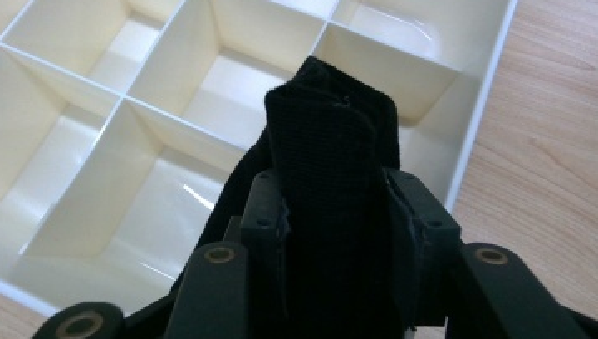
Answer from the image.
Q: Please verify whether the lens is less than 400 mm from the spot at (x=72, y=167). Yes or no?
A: Yes.
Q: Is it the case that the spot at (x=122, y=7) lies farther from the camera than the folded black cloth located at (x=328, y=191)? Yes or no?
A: Yes.
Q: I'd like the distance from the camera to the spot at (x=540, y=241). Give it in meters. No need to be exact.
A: 0.17 m.
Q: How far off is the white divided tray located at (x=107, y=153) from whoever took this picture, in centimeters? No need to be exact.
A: 13 cm.
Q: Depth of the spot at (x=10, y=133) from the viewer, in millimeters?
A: 159 mm.
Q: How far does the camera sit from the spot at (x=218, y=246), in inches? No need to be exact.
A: 3 in.
